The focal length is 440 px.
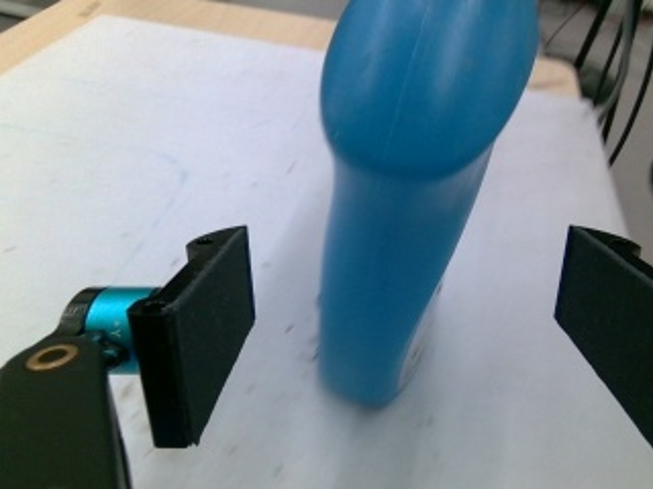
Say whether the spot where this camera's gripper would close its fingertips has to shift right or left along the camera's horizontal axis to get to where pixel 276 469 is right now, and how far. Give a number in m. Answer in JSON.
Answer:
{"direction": "left", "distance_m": 0.041}

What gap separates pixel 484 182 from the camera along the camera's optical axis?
0.315 metres

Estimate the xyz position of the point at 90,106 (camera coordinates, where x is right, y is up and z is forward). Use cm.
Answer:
(-18.6, 11.0, 36.9)

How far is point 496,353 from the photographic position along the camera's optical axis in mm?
225

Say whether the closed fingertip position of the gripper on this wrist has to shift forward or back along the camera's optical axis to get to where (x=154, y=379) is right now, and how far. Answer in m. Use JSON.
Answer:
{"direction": "back", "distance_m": 0.039}

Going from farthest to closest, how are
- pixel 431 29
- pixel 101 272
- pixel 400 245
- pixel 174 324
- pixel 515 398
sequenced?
1. pixel 101 272
2. pixel 515 398
3. pixel 400 245
4. pixel 431 29
5. pixel 174 324

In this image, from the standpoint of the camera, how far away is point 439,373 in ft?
0.714

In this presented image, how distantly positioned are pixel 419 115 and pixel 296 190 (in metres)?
0.208

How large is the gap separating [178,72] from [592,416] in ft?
1.340

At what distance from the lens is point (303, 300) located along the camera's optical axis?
24.6 cm

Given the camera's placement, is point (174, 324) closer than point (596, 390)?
Yes

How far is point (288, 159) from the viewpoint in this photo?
32.8cm

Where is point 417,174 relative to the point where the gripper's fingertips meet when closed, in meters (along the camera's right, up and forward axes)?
(0.002, 0.025, -0.004)

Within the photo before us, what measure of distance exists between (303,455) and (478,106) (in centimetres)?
16.1

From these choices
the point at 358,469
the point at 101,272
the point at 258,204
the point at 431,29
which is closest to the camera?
the point at 431,29

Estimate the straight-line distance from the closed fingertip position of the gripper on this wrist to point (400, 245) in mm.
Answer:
20

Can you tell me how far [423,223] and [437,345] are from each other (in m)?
0.124

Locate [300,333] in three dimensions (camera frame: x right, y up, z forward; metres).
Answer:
(-0.013, -0.046, 0.233)

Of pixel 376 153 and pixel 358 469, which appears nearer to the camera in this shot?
pixel 376 153

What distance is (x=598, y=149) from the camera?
347 millimetres

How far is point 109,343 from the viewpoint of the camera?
7.9cm

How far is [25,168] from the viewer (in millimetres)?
317

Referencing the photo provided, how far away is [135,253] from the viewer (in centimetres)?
26.7

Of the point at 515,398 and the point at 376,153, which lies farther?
the point at 515,398

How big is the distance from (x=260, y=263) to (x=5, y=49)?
386 mm

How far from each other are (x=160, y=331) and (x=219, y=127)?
0.306 meters

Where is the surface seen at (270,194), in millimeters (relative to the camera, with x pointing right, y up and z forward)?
(-37, 34, 302)
